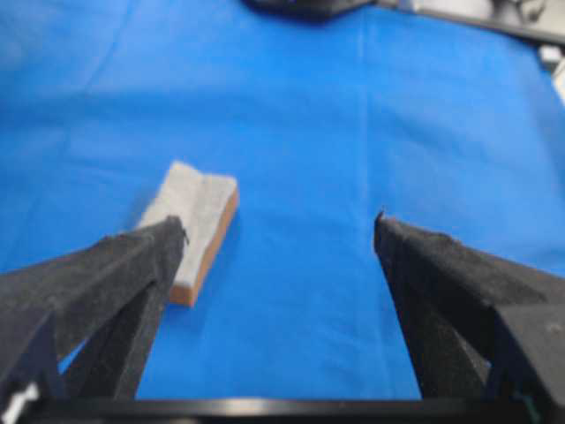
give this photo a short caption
gripper above a creased blue cloth

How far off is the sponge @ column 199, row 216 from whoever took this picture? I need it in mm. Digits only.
408

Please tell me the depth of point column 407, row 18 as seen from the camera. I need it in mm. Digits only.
719

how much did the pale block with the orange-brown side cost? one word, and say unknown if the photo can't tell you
unknown

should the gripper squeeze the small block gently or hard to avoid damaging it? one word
gently

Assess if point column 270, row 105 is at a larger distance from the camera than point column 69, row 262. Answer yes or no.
Yes

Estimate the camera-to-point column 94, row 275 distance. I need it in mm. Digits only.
110

